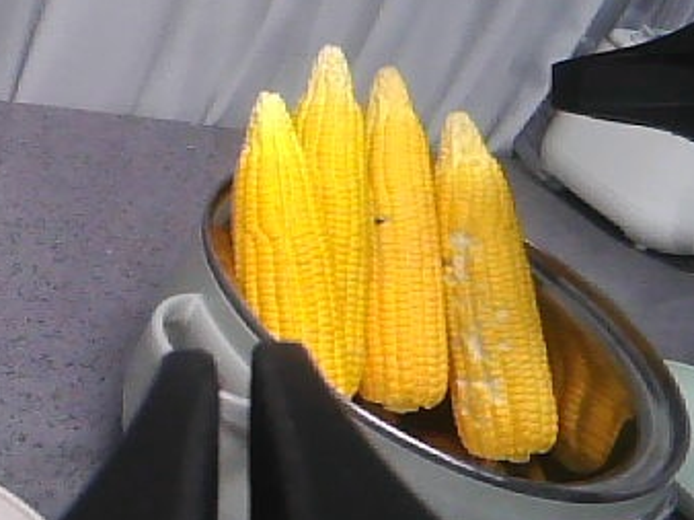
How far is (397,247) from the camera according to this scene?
1.722ft

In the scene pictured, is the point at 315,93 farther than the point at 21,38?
No

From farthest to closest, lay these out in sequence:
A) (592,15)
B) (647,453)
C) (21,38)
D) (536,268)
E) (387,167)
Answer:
(592,15) → (21,38) → (536,268) → (387,167) → (647,453)

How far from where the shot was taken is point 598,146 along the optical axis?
1043 mm

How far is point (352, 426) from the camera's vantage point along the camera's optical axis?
99 mm

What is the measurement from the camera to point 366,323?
52.0cm

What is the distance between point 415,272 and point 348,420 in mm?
426

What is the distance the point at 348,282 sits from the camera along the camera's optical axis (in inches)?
19.70

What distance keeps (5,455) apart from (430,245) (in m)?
0.233

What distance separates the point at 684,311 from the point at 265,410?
0.948 meters

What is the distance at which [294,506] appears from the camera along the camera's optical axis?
0.086 m

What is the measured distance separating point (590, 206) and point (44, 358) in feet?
2.368

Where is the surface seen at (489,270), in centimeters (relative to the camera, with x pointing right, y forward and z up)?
(7.2, 53.9, -0.5)

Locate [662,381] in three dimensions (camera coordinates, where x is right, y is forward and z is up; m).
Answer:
(0.148, 0.518, -0.056)

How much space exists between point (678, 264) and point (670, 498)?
2.164 feet

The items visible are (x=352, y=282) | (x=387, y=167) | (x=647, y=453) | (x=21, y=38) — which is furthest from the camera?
(x=21, y=38)

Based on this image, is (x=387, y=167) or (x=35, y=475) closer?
(x=35, y=475)

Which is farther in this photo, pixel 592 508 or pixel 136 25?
pixel 136 25

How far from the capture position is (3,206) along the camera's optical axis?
647mm

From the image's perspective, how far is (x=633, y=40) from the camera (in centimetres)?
105.3

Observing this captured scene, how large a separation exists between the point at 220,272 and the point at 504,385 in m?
0.174

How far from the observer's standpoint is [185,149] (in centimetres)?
83.7

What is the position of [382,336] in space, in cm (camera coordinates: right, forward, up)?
(1.7, 51.7, -3.8)
